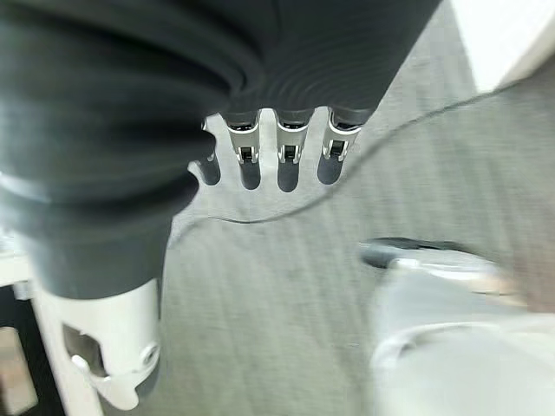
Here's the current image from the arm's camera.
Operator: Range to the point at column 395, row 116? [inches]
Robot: approximately 23.2in
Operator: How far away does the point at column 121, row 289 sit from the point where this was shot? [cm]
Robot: approximately 6.4cm
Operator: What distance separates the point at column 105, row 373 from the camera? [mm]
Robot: approximately 74mm
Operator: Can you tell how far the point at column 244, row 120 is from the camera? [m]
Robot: approximately 0.125m
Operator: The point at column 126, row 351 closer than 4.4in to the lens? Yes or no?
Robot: yes
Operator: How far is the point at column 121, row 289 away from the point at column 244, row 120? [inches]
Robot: approximately 3.6in
